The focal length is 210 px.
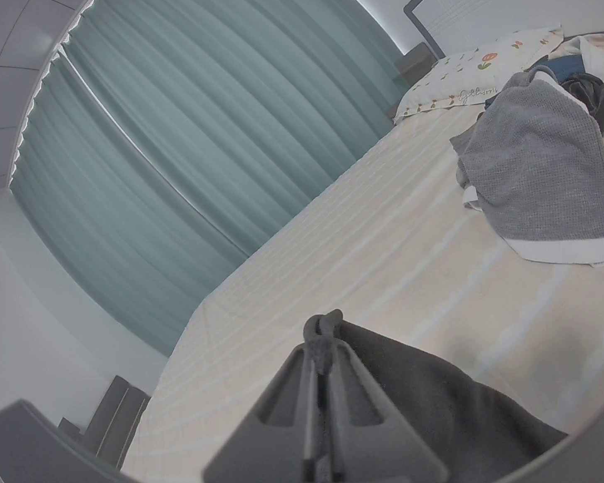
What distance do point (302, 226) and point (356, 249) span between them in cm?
43.3

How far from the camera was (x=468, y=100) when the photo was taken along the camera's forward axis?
0.465 m

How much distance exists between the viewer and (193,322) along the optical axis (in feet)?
3.524

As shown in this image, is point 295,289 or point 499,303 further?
point 295,289

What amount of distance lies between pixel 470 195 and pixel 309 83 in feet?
4.187

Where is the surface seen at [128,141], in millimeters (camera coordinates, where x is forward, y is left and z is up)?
(1178, 1227, 678)

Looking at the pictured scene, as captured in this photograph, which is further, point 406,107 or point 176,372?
point 406,107

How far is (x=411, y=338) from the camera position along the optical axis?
215 mm

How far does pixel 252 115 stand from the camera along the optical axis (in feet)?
3.898

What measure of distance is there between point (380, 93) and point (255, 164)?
957 millimetres

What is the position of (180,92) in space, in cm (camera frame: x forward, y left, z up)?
(108.5, 78.5, 92.9)

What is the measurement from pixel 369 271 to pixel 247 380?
312 mm

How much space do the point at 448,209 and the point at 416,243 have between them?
7.9 centimetres

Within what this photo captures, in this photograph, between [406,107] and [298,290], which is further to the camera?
[406,107]

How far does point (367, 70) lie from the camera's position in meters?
1.124

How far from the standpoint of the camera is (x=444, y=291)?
221 millimetres

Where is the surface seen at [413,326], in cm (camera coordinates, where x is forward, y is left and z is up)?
(22.3, -12.8, -10.1)

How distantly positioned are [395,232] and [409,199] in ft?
0.310

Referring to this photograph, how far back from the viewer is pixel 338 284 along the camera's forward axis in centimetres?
39.7

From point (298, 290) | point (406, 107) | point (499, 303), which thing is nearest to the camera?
point (499, 303)

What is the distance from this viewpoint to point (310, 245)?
644mm

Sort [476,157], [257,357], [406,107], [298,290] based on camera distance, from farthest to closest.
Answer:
[406,107]
[298,290]
[257,357]
[476,157]

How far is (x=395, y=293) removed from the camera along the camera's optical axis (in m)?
0.280
